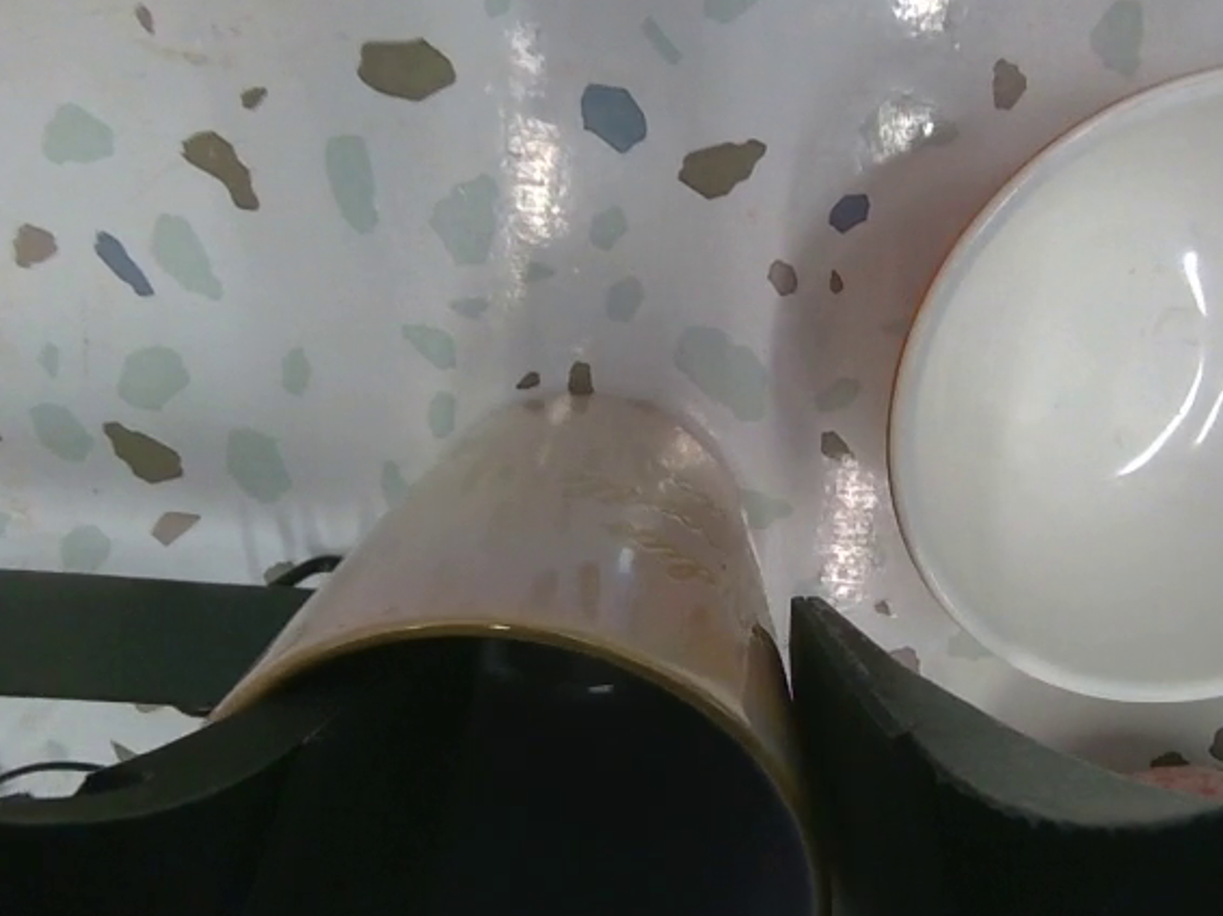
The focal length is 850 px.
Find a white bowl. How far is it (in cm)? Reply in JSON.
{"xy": [1124, 411], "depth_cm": 20.7}
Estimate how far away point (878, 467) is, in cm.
21.2
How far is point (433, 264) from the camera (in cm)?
19.4
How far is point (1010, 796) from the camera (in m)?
0.064
